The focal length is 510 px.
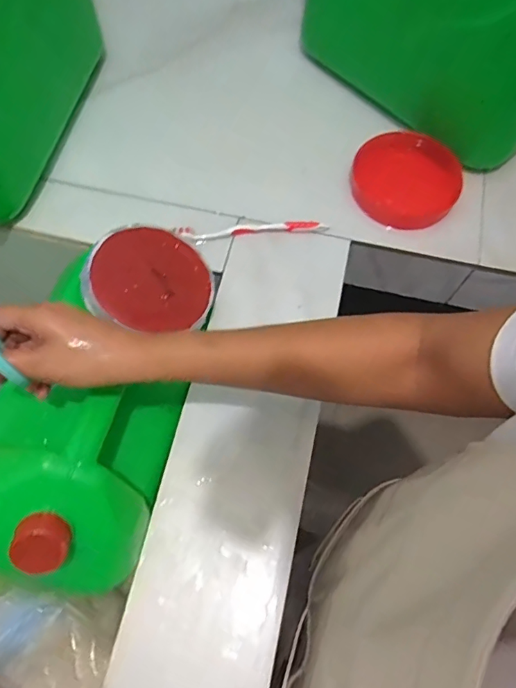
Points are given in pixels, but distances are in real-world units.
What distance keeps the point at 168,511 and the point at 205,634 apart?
10.3cm

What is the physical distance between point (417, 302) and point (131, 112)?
0.533m

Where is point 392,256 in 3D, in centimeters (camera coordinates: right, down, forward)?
(15.5, -10.1, 58.1)

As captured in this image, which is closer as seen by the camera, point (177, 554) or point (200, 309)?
point (177, 554)

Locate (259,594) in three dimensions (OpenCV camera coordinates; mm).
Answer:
(1, 214, 433)

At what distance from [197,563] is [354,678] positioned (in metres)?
0.191

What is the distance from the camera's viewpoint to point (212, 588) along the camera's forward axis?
429mm

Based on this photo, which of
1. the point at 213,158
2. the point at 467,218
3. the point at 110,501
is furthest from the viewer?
the point at 213,158

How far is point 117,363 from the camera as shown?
0.363 metres

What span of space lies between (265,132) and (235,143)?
0.179 feet

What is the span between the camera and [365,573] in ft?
1.094

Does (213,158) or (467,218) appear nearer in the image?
(467,218)

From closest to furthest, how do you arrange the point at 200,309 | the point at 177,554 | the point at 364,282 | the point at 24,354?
the point at 24,354
the point at 177,554
the point at 200,309
the point at 364,282

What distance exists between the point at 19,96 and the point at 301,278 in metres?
0.325

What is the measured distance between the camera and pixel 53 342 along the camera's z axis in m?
0.355

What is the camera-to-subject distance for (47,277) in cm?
62.5

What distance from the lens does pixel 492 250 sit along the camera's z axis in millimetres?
573

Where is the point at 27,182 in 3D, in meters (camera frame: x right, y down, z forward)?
(-0.243, -0.170, 0.534)

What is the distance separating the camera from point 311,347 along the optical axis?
1.210 feet

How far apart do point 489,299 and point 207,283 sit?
0.357 metres

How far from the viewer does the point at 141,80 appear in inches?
31.08

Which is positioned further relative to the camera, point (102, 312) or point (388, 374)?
point (102, 312)

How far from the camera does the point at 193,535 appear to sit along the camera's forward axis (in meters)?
0.445
